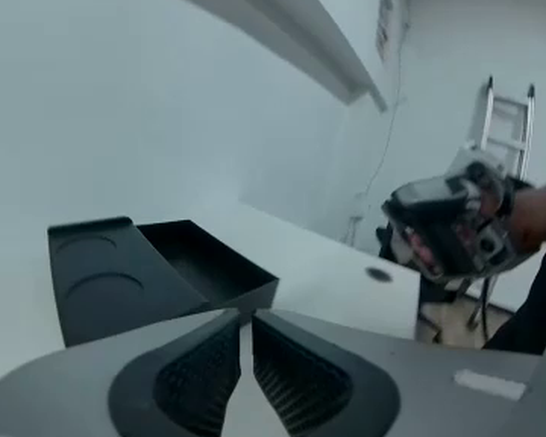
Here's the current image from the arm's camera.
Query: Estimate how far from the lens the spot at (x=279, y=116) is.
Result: About 0.769 metres from the camera.
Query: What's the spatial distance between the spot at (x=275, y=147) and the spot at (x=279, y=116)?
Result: Best guess: 0.117 metres.
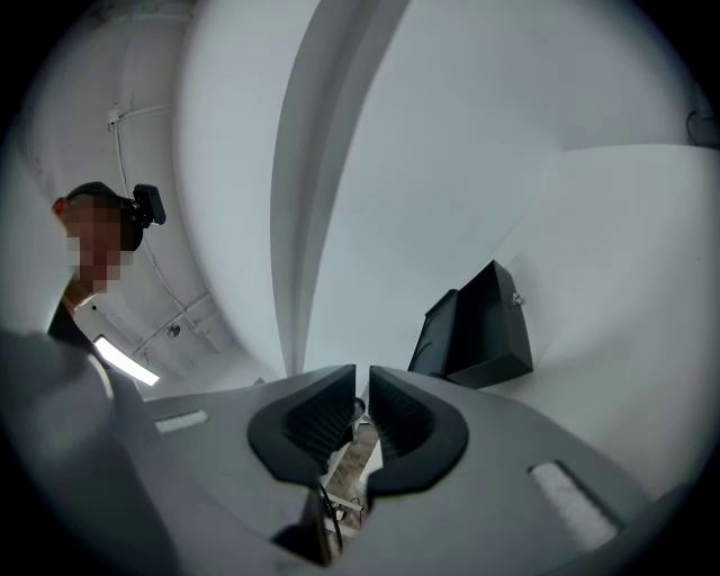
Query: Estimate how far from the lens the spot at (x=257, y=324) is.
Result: About 1.258 metres from the camera.
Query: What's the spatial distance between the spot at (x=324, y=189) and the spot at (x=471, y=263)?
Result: Best guess: 0.550 metres.
